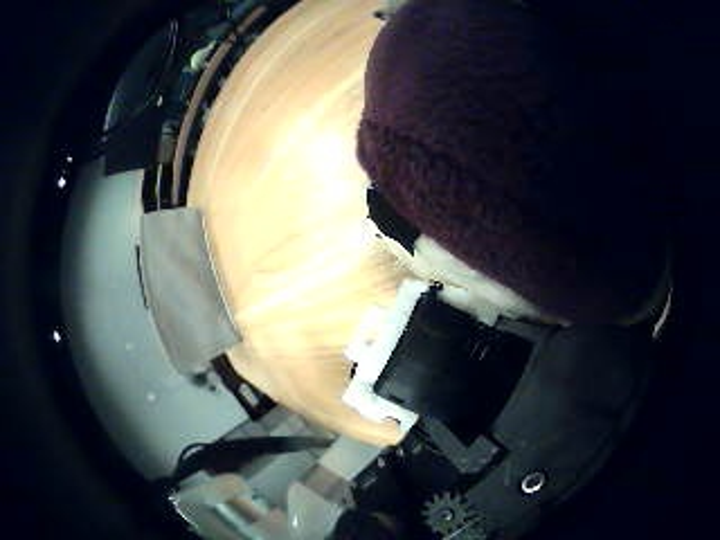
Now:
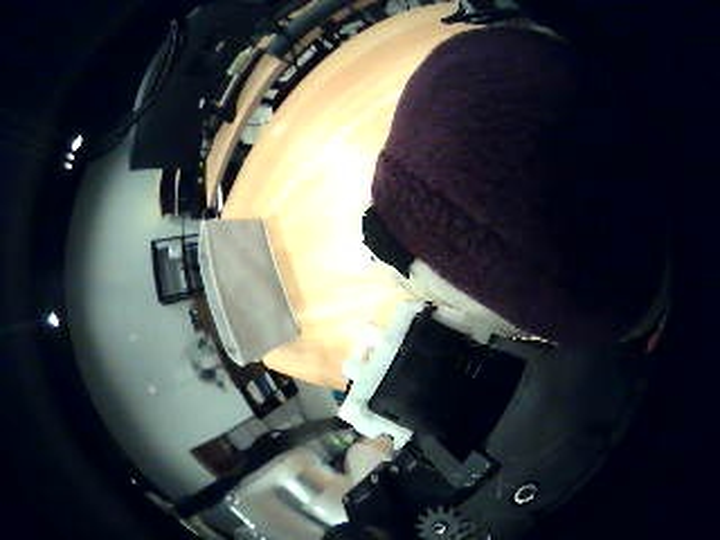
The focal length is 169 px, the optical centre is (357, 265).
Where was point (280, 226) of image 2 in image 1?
[209, 210]
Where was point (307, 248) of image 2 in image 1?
[224, 232]
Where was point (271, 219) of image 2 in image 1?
[205, 205]
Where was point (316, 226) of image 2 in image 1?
[227, 200]
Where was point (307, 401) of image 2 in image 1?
hidden
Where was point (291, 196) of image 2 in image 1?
[214, 173]
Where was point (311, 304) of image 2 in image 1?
[239, 304]
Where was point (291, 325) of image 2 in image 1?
[228, 328]
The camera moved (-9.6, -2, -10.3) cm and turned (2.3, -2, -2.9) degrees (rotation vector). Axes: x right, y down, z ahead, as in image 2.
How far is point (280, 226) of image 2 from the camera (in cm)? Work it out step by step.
In image 1: (209, 210)
Lens distortion: too large to triangulate
Estimated depth ~ 37.7 cm
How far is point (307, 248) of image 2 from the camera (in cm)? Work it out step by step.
In image 1: (224, 232)
Lens distortion: too large to triangulate
Estimated depth ~ 33.2 cm
